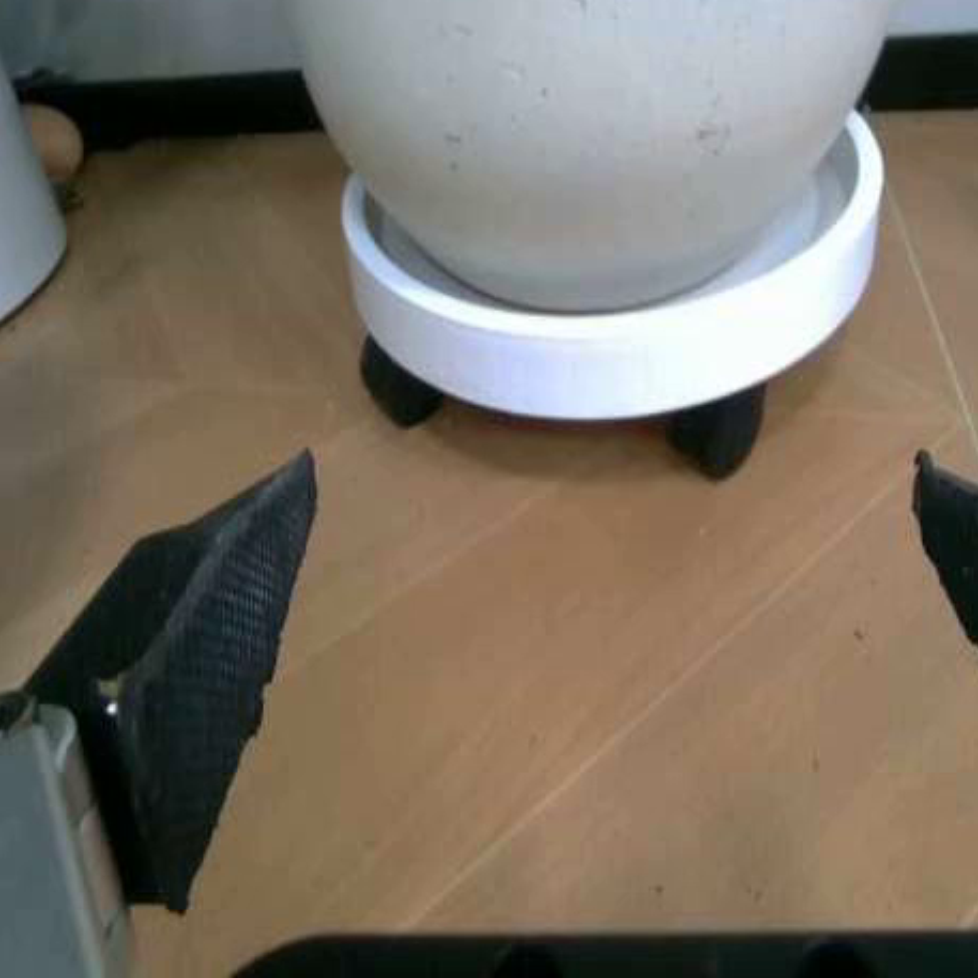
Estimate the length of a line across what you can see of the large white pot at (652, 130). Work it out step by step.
Real span ≈ 28.7 cm
Endpoints: (330, 130), (837, 130)
Apparent span = 837 - 330 = 507 px
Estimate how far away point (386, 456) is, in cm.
51.1
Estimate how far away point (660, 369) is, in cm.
39.8
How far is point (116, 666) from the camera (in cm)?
7.5
